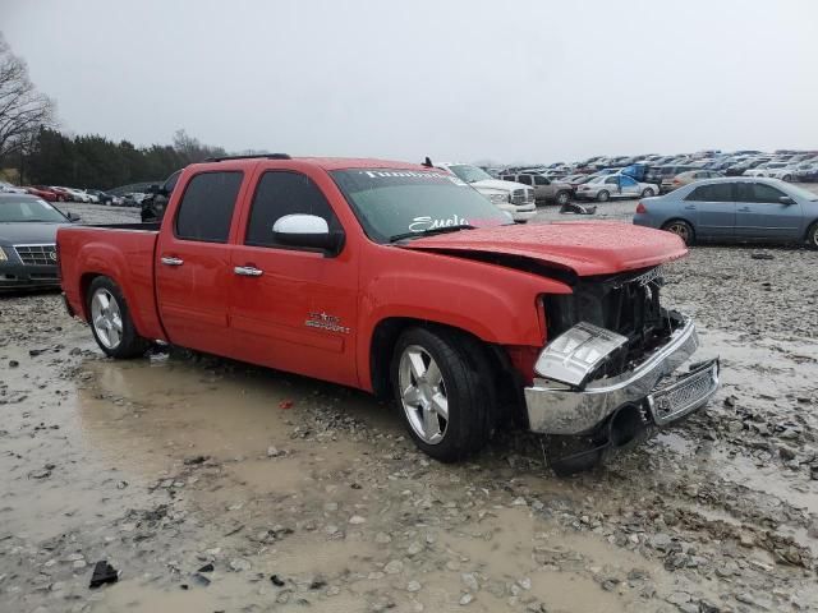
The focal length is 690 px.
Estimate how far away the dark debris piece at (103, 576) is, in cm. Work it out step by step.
Edges: (91, 576), (118, 576)
Actual span ≈ 12.0 cm
Span in the image = 118 - 91 = 27 px
Distance = focal length × actual span / span in the image = 690 × 12.0 / 27 = 306.7 cm
